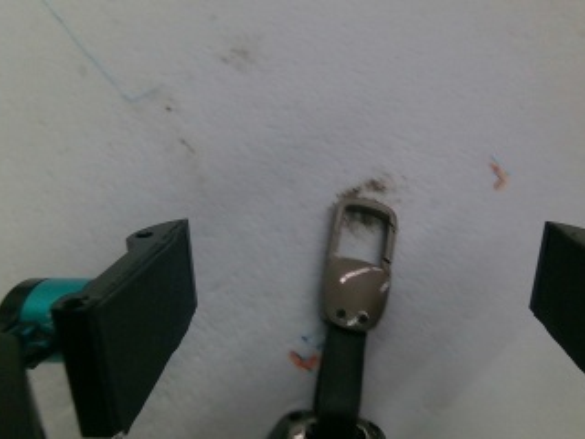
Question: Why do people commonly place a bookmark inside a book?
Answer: A bookmark allows the reader to find the page at which reading was paused.

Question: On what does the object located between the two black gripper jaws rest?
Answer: It rests on a pale, whitish surface with some stains and marks.

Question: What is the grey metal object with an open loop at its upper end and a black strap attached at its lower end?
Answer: A keychain clip

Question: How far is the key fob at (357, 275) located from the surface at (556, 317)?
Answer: Roughly 5.4 centimeters.

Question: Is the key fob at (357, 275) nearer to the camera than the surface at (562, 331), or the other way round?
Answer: The surface at (562, 331).

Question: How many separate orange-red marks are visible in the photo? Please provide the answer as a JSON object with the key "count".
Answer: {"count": 2}

